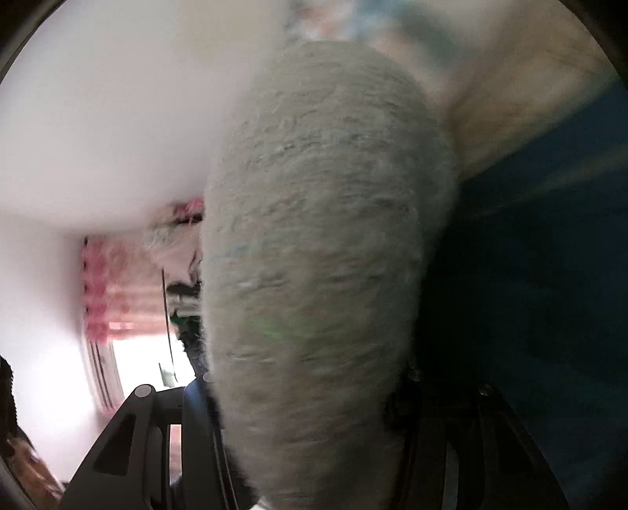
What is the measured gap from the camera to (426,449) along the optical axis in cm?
5.0

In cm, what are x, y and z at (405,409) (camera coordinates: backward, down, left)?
(-6.5, 4.7, -3.0)

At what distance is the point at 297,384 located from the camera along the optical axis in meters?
0.060

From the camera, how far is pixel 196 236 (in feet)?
4.658

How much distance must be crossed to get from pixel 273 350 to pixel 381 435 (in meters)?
0.048

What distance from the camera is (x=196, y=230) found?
4.659 feet

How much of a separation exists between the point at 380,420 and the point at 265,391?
0.039m

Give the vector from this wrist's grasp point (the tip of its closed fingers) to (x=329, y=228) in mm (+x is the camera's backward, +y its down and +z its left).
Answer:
(71, -46, -3)

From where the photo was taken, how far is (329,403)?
0.198ft

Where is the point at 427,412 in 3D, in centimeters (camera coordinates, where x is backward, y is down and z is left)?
(-6.2, 4.8, -3.8)

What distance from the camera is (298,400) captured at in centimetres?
6.0

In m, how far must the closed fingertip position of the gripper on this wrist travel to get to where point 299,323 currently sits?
0.074

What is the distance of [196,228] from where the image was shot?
55.82 inches

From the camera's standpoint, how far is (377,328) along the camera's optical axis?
6.3 cm

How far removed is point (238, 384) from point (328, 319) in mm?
34

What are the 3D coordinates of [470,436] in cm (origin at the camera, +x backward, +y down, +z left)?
(-5.0, 5.5, -5.1)

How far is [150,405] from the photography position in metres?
0.070

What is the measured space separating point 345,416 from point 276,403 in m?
0.021

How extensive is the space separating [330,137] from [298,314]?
4.7 centimetres
